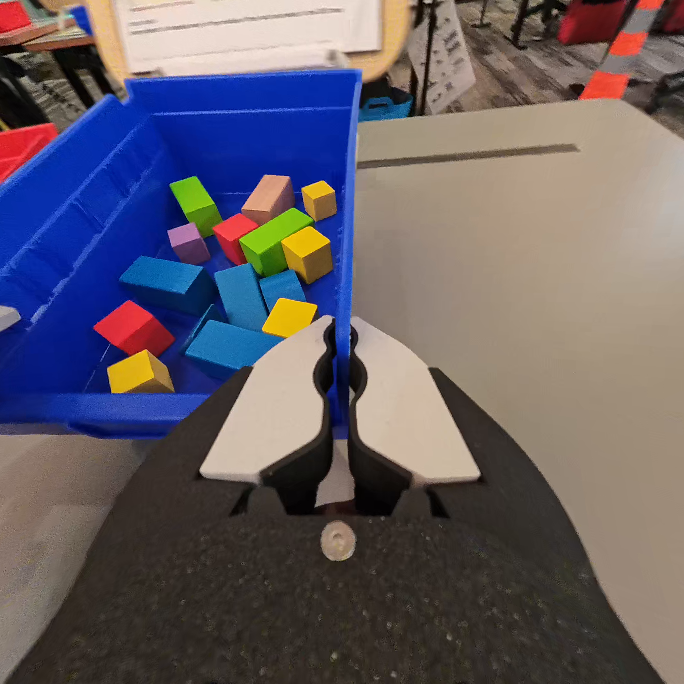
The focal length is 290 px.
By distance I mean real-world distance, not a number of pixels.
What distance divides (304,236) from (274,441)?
7.91 inches

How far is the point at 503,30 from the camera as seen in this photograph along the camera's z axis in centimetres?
342.6

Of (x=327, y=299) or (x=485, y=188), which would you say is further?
(x=485, y=188)

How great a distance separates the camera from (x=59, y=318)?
190 millimetres

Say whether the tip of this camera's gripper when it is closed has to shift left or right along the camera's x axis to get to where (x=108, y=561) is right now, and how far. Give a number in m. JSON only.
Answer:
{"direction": "left", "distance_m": 0.040}

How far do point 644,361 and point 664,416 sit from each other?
4.5 cm

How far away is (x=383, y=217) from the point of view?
355 millimetres

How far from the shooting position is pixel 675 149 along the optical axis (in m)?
0.377

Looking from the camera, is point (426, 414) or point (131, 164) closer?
point (426, 414)

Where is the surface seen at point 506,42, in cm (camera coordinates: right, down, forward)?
(180.2, -327.5, 313.8)

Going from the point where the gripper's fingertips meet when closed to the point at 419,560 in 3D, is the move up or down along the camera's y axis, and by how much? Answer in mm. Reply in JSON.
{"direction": "down", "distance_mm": 46}

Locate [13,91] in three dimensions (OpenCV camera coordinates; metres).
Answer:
(-2.208, -1.679, 1.926)

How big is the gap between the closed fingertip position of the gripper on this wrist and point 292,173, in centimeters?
24.7

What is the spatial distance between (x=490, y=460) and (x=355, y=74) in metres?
0.312

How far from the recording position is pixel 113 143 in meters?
0.236

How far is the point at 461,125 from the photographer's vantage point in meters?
0.480

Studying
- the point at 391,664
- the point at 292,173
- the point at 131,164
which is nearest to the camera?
the point at 391,664

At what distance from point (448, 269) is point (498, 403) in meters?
0.145

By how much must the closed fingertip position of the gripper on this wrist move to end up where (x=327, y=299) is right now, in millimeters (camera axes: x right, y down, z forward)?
(-11, -25, 96)

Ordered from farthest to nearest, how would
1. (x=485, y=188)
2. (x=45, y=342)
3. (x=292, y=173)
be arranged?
1. (x=485, y=188)
2. (x=292, y=173)
3. (x=45, y=342)

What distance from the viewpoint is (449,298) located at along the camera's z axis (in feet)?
0.885

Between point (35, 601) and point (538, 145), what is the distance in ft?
2.248

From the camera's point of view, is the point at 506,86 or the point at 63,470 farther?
the point at 506,86

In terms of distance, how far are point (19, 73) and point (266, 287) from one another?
3400 mm

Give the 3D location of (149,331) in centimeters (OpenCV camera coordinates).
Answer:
(-13.7, -0.7, 20.4)

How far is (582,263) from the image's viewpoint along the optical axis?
0.279m

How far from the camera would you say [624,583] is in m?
0.148
